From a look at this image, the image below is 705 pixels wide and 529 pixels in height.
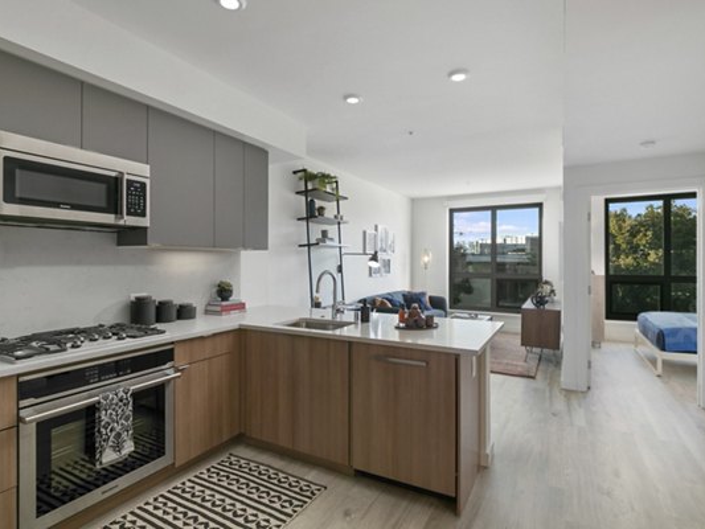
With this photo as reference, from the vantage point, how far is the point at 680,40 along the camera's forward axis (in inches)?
70.7

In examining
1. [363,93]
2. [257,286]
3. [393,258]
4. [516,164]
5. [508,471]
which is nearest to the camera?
[508,471]

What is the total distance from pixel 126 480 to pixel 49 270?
49.0 inches

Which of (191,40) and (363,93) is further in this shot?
(363,93)

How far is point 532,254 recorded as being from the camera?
7.20 metres

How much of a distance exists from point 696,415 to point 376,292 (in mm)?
4073

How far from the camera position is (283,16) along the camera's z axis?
1.99 m

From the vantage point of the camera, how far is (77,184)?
205cm

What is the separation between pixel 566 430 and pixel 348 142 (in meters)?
3.25

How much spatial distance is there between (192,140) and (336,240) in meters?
2.75

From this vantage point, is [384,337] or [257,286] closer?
[384,337]

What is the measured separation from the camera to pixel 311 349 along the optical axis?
241 centimetres

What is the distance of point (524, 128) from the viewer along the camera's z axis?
362 centimetres

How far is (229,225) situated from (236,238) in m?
0.12

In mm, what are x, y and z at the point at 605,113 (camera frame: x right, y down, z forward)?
(1719, -1031, 2650)

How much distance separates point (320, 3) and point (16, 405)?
7.38 ft

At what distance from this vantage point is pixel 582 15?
1629 mm

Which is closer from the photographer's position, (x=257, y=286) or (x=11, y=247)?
(x=11, y=247)

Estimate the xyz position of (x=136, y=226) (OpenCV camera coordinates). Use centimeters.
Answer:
(-130, -23, 234)

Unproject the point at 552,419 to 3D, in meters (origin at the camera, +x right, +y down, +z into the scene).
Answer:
(1.66, 1.29, 3.24)

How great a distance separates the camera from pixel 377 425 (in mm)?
2202

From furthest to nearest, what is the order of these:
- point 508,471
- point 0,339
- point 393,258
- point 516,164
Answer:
point 393,258
point 516,164
point 508,471
point 0,339

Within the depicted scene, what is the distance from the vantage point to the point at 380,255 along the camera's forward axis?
652cm
